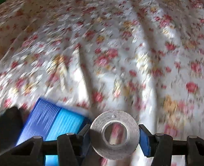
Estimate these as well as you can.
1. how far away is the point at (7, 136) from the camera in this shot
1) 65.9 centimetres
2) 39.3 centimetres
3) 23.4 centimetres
3
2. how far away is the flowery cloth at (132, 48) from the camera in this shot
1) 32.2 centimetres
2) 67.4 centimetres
1
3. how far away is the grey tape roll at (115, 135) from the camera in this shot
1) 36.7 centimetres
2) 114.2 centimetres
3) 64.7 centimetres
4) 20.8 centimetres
4
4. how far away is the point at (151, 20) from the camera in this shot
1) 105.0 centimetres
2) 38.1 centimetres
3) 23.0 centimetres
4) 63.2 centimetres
2
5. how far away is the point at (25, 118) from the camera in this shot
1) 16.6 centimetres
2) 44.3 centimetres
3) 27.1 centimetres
3
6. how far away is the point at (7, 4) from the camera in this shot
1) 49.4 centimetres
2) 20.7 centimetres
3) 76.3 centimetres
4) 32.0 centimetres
1
